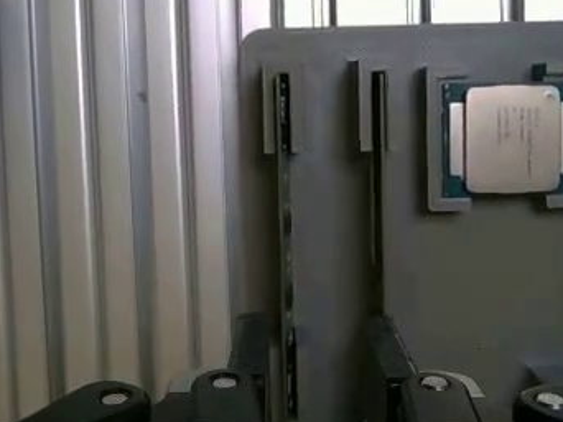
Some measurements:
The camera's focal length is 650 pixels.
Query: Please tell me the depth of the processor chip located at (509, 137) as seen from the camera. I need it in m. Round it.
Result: 0.25
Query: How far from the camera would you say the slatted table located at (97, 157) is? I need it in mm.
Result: 274
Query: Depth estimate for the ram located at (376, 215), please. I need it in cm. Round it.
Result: 26
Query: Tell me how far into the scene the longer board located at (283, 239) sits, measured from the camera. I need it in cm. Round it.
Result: 26
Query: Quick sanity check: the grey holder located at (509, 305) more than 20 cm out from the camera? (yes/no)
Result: yes
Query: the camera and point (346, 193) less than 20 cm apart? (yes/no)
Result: no
